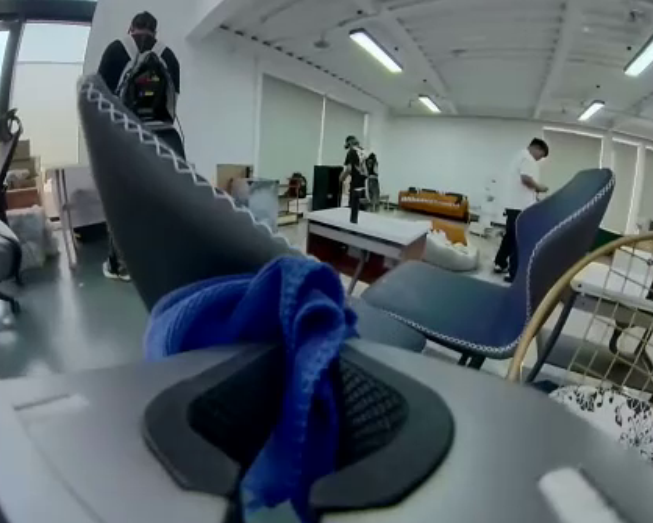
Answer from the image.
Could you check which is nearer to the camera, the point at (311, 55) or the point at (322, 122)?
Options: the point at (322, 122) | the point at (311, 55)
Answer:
the point at (311, 55)
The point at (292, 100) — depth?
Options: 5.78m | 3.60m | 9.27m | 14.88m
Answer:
3.60m
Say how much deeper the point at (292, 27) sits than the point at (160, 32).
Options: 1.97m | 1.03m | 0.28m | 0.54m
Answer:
0.54m
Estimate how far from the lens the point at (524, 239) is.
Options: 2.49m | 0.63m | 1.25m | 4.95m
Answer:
0.63m
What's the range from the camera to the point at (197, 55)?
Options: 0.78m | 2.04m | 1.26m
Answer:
2.04m
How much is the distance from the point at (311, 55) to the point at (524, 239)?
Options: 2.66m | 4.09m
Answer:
4.09m
